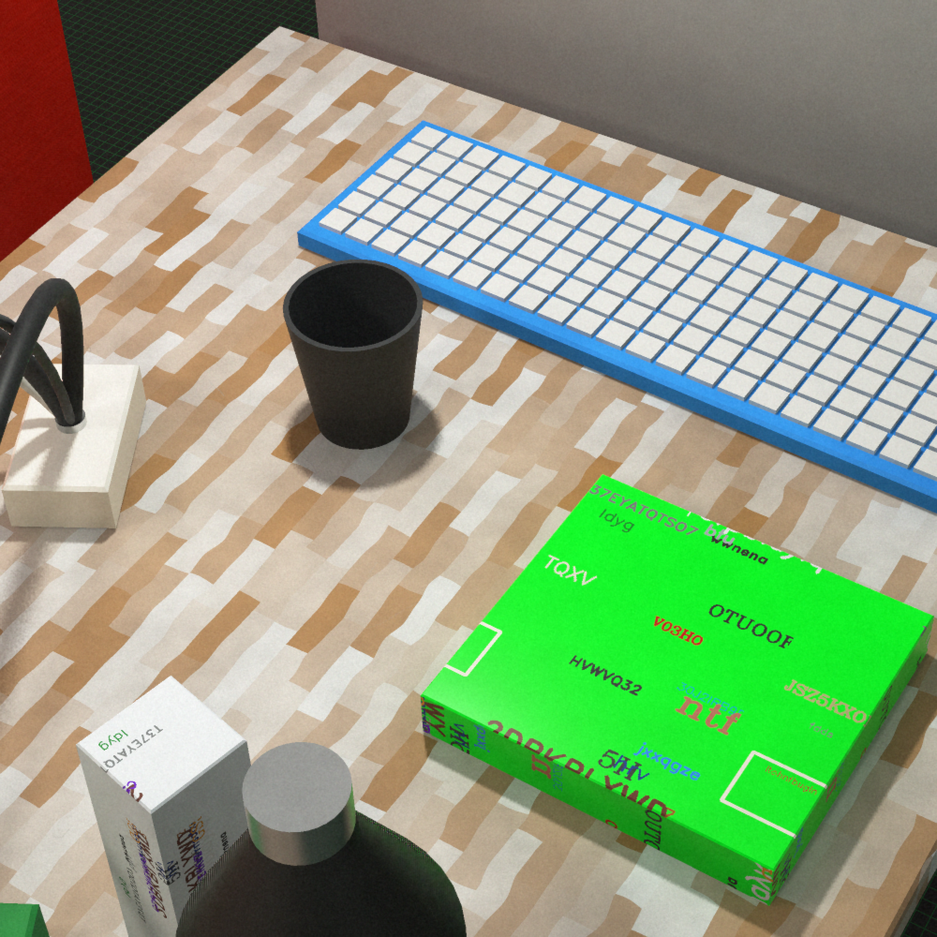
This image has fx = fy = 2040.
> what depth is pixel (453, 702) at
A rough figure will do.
Pixel (453, 702) sits about 93 centimeters away.
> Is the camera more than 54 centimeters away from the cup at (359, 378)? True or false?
True
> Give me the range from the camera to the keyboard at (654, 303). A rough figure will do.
It's roughly 114 centimeters from the lens.
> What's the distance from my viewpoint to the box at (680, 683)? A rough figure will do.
That's 94 centimeters.
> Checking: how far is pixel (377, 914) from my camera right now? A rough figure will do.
Roughly 58 centimeters.
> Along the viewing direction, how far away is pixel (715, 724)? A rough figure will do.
That's 92 centimeters.
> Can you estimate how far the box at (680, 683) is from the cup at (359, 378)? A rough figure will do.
Just about 24 centimeters.
